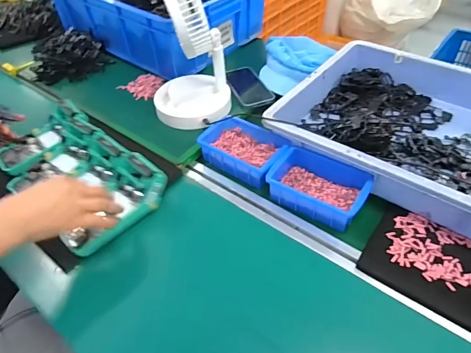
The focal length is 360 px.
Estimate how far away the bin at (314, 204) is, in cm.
59.4
